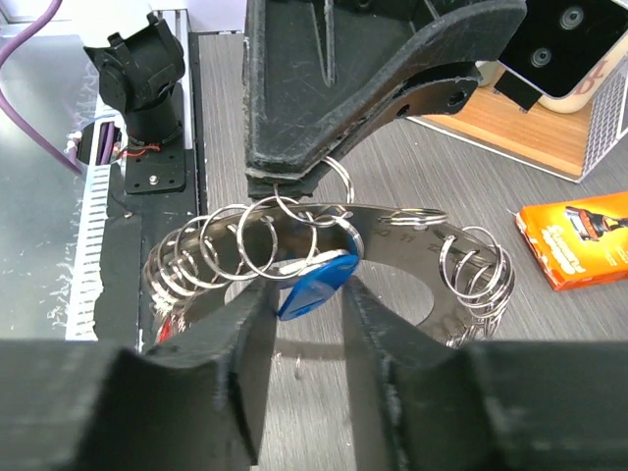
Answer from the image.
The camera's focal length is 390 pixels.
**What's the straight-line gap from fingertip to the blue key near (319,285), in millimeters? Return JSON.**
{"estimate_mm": 25}

